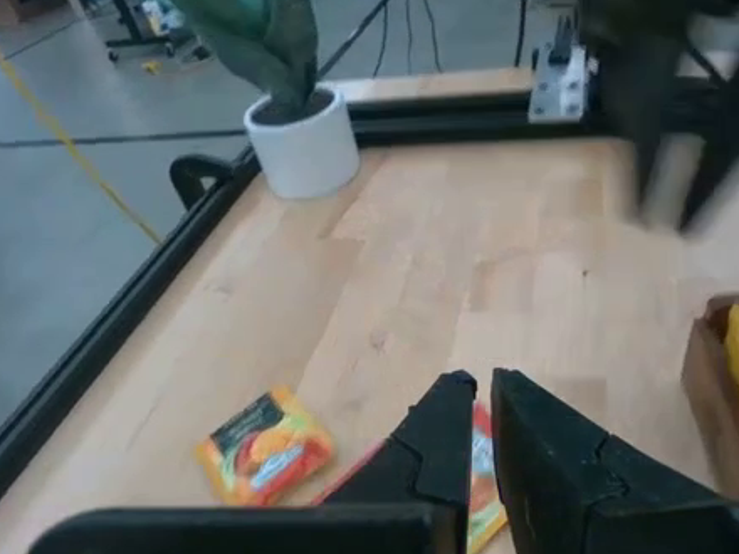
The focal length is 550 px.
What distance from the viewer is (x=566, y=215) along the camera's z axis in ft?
1.373

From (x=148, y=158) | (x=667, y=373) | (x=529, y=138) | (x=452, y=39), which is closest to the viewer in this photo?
(x=667, y=373)

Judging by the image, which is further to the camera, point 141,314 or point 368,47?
point 368,47

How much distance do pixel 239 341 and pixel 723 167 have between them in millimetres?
328

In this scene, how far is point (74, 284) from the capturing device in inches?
84.95

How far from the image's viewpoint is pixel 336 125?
19.73 inches

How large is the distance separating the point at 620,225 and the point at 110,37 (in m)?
5.229

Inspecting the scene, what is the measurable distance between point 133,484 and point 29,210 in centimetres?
284.9

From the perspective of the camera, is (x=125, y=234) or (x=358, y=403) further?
(x=125, y=234)

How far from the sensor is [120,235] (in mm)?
2365

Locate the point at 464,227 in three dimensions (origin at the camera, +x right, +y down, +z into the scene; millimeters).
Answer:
(78, -40, 438)

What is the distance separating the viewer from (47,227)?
256.9 cm

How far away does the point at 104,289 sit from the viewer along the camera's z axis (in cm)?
208.0

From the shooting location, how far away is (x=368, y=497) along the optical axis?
59mm

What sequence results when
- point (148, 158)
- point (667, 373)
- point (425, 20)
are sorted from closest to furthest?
1. point (667, 373)
2. point (148, 158)
3. point (425, 20)

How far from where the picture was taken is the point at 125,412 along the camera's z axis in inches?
14.71

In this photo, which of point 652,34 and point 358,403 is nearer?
point 652,34

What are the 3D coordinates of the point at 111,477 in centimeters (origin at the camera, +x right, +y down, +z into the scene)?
(-15.2, 12.0, 33.5)

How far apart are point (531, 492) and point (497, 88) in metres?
0.587

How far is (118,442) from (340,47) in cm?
346.6

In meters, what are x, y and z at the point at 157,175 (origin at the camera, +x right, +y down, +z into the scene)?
(-1.015, -0.489, 2.736)

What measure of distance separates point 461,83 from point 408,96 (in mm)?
70

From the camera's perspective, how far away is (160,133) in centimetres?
313.5
